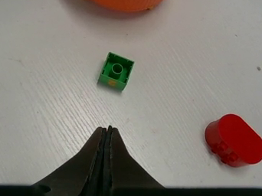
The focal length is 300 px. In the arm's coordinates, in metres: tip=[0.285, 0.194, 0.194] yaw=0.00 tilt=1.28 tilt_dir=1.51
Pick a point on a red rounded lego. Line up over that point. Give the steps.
Red rounded lego: at (234, 140)
Where the gripper would land: (75, 181)
Offset right in the picture ≈ 0.170 m
Offset up in the picture ≈ 0.046 m
Picture right, in the arm's axes = (cos(yaw), sin(yaw)) = (cos(0.00), sin(0.00)) = (1.000, 0.000)
Picture up, in the arm's axes = (-sin(yaw), cos(yaw)) = (0.000, 1.000)
Move = offset right × picture right + offset up × picture up = 0.170 × (1.000, 0.000) + 0.046 × (0.000, 1.000) = (0.170, 0.046) m
Goal = tip + move = (0.285, 0.194) + (0.170, 0.046) = (0.455, 0.240) m
Distance to move = √(0.170² + 0.046²) = 0.176 m
Lined up already (within 0.02 m)? 0.176 ≥ 0.02, so no
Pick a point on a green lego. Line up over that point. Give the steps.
Green lego: at (117, 72)
Where the gripper would land: (75, 181)
Offset right in the picture ≈ 0.040 m
Offset up in the picture ≈ 0.125 m
Picture right, in the arm's axes = (cos(yaw), sin(yaw)) = (cos(0.00), sin(0.00)) = (1.000, 0.000)
Picture up, in the arm's axes = (-sin(yaw), cos(yaw)) = (0.000, 1.000)
Move = offset right × picture right + offset up × picture up = 0.040 × (1.000, 0.000) + 0.125 × (0.000, 1.000) = (0.040, 0.125) m
Goal = tip + move = (0.285, 0.194) + (0.040, 0.125) = (0.325, 0.319) m
Distance to move = √(0.040² + 0.125²) = 0.131 m
Lined up already (within 0.02 m)? 0.131 ≥ 0.02, so no
